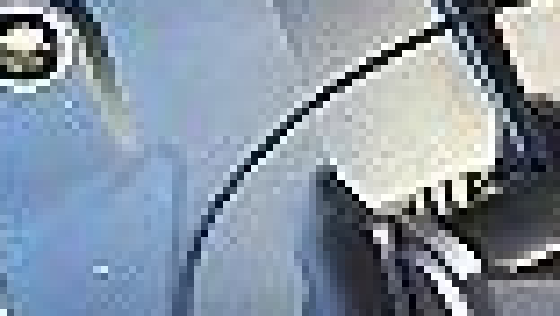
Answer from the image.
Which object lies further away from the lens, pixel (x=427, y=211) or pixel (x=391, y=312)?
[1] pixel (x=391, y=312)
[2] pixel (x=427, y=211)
2
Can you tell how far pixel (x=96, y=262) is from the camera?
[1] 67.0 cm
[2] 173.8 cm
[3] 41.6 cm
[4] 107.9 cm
3
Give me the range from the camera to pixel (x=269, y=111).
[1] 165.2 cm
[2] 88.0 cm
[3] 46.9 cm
3
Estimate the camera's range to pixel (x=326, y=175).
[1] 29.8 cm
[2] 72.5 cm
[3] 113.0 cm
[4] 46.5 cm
4
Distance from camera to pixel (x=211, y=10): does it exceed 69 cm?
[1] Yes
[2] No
2
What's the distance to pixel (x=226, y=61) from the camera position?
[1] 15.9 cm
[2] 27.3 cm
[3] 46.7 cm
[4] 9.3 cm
3
